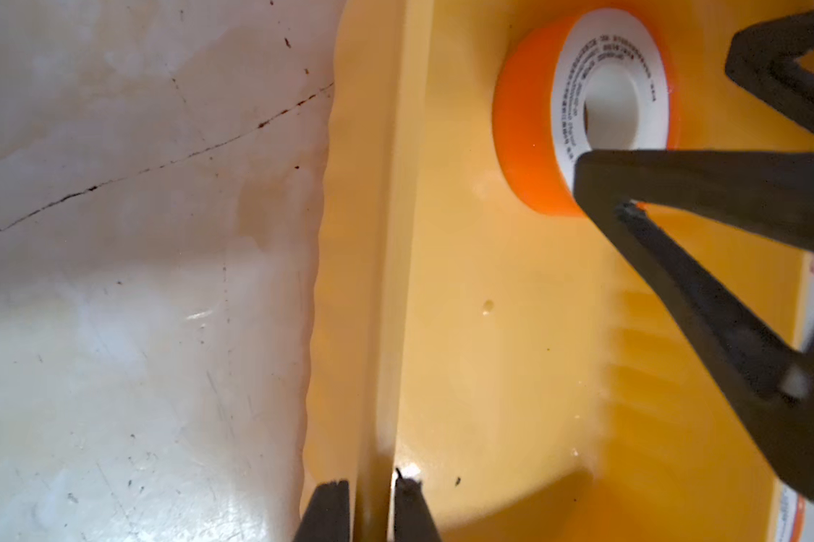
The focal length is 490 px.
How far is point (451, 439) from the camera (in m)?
0.179
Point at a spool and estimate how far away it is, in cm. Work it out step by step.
Position in the image: (584, 80)
Edges: (500, 165), (657, 46)
Size in the image = √((657 − 500)² + (165 − 46)²) = 197 px
True size ≈ 6.9 cm
Distance = focal length × true size ÷ size in the image = 490 × 6.9 ÷ 197 = 17.2 cm
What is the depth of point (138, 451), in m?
0.135
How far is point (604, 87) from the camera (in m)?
0.171
